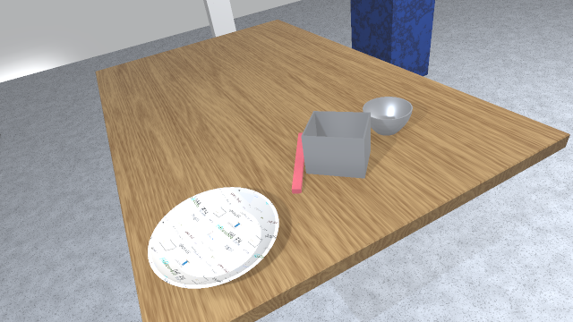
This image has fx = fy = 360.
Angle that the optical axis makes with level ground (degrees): 36 degrees
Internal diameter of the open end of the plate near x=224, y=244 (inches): 7.0 inches
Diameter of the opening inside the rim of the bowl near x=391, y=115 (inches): 3.4 inches
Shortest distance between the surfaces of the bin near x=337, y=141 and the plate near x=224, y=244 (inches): 3.9 inches
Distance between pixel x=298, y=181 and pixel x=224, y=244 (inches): 6.4 inches
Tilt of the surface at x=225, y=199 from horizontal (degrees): 36 degrees
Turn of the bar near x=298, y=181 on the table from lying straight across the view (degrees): 85 degrees
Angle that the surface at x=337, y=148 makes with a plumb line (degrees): 0 degrees
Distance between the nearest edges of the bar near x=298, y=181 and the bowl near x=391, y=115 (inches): 4.6 inches
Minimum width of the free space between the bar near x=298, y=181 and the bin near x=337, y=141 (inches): 0.2 inches
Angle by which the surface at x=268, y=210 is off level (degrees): 38 degrees
